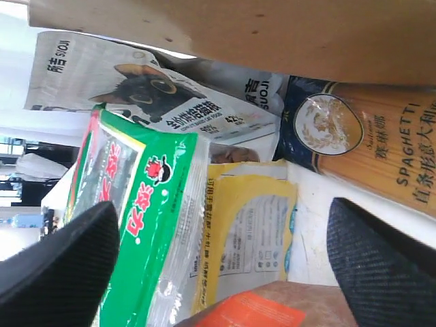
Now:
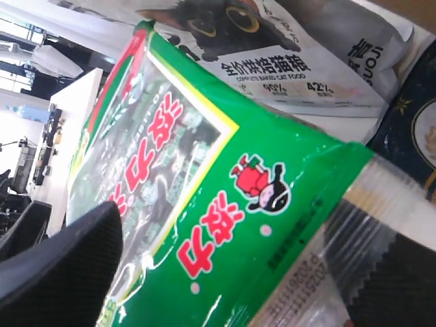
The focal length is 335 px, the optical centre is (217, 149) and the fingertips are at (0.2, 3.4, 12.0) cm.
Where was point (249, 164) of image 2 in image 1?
[152, 162]
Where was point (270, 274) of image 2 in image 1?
[172, 215]
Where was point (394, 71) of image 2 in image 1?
[278, 94]
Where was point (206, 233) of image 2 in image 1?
[138, 208]
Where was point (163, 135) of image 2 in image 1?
[113, 169]
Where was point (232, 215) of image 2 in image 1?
[148, 192]
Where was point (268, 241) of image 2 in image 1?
[167, 198]
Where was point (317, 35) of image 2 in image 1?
[214, 83]
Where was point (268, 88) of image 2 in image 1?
[204, 129]
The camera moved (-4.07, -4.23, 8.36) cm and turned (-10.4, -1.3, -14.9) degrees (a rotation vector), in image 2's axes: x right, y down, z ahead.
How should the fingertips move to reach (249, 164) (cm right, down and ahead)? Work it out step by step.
In image 1: (152, 162)
Lens distortion: small
Without the rotation = (152, 162) rotated by (10.4, 1.3, 14.9) degrees = (166, 85)
Shift in x = 166 − 249 = -83 px
Pixels from centre = 166 − 217 = -51 px
Depth = (focal length × move right − pixels from centre × move ahead) / shift = (335 × (-4.07) − (-51) × 8.36) / (-83) = (-1363.45 − (-426.36)) / (-83) = -937.09 / (-83) = 11.3 cm
Right of the camera = (x − centre x) × depth / focal length = (249 − 217) × 11.3 / 335 = 1.1 cm
Down from the camera = (y − centre y) × depth / focal length = (164 − 149) × 11.3 / 335 = 0.5 cm
Offset = (right, down, depth) − fingertips = (1.1, 0.5, 11.3) − (0.2, 3.4, 12.0) = (0.9, -2.9, -0.7) cm
Between the fingers? no
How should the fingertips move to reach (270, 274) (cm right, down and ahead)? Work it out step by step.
In image 1: (172, 215)
Lens distortion: small
Without the rotation = (172, 215) rotated by (10.4, 1.3, 14.9) degrees = (173, 141)
Shift in y = 141 − 274 = -133 px
Pixels from centre = 141 − 149 = -8 px
Depth = (focal length × move down − pixels from centre × move ahead) / shift = (335 × (-4.23) − (-8) × 8.36) / (-133) = (-1417.05 − (-66.88)) / (-133) = -1350.17 / (-133) = 10.2 cm
Right of the camera = (x − centre x) × depth / focal length = (270 − 217) × 10.2 / 335 = 1.6 cm
Down from the camera = (y − centre y) × depth / focal length = (274 − 149) × 10.2 / 335 = 3.8 cm
Offset = (right, down, depth) − fingertips = (1.6, 3.8, 10.2) − (0.2, 3.4, 12.0) = (1.4, 0.4, -1.8) cm
Between the fingers? yes
